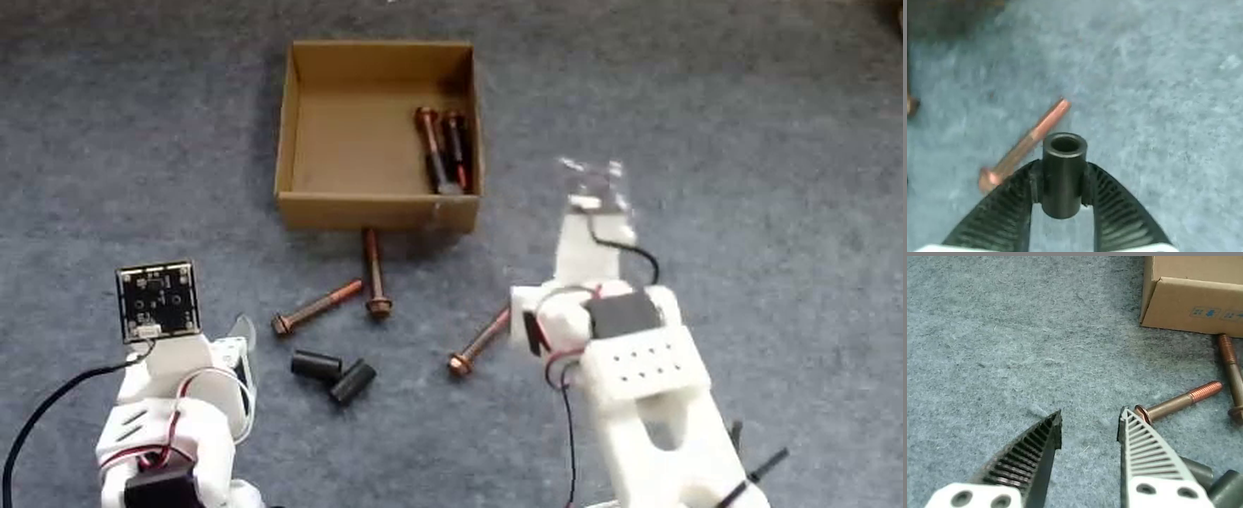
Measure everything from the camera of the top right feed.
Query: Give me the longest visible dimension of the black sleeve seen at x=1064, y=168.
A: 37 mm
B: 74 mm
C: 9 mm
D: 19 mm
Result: A: 37 mm
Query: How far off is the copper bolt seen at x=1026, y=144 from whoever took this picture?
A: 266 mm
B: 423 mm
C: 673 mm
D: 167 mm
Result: D: 167 mm
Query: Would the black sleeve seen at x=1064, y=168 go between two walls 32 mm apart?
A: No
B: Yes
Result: B: Yes
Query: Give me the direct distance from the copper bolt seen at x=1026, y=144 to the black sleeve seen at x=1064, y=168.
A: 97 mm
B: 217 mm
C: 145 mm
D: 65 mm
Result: D: 65 mm
